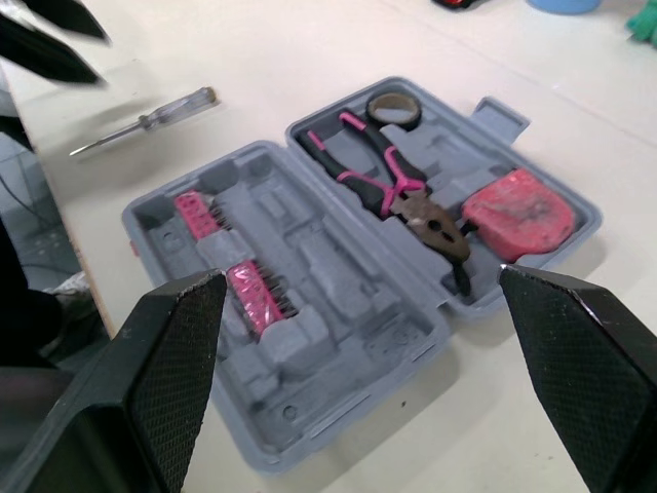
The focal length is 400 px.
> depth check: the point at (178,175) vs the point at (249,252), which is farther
The point at (178,175).
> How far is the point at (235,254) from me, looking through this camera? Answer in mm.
About 251 millimeters.
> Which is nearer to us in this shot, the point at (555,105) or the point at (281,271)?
The point at (281,271).
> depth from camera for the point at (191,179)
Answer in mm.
About 286 millimeters.
